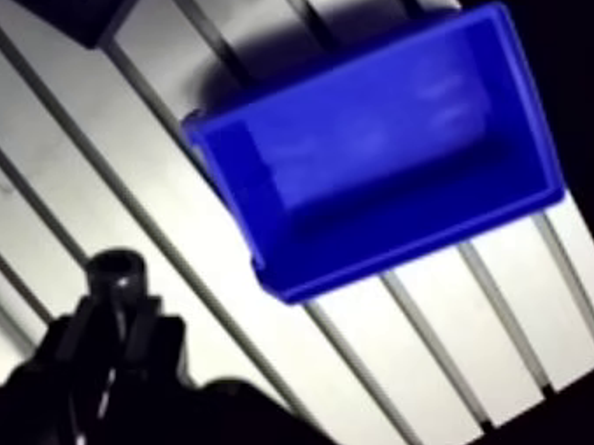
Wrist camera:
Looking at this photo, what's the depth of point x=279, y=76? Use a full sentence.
The camera is separated from point x=279, y=76 by 35 centimetres.
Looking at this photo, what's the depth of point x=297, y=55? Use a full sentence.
The camera is separated from point x=297, y=55 by 37 centimetres.
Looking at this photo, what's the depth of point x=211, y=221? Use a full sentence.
The camera is separated from point x=211, y=221 by 40 centimetres.
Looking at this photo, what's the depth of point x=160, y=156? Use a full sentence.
The camera is separated from point x=160, y=156 by 39 centimetres.
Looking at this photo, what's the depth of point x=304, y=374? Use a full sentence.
The camera is separated from point x=304, y=374 by 43 centimetres.
